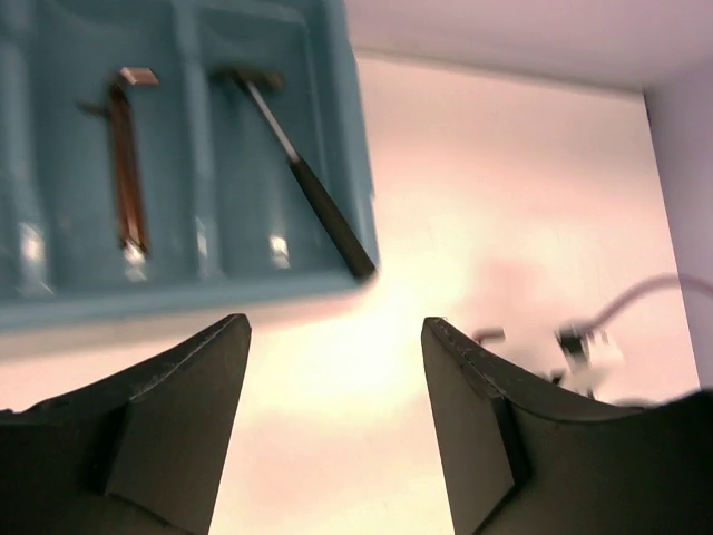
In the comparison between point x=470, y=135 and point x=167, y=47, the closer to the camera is point x=167, y=47.
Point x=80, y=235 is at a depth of 13.6 in.
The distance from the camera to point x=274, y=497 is 15.7 in.
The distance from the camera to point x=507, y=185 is 22.2 in.
